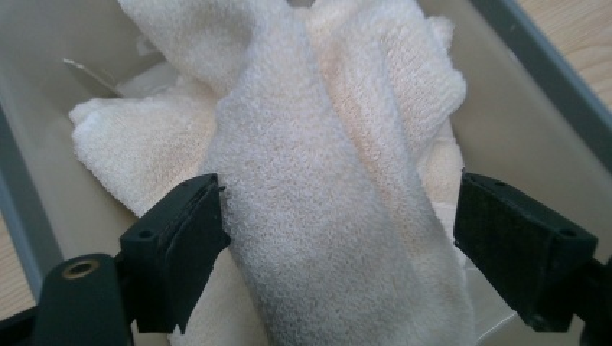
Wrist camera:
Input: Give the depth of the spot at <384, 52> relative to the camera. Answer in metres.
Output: It's 0.118 m away.
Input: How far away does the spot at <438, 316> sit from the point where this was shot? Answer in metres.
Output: Somewhere near 0.088 m.
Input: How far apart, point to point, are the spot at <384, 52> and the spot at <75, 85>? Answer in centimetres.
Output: Roughly 16.5 cm in a straight line.
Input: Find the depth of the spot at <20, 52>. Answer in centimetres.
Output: The spot at <20, 52> sits about 14.1 cm away.
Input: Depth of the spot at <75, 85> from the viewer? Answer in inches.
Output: Estimated at 6.7 in.
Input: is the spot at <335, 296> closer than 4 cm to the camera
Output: no
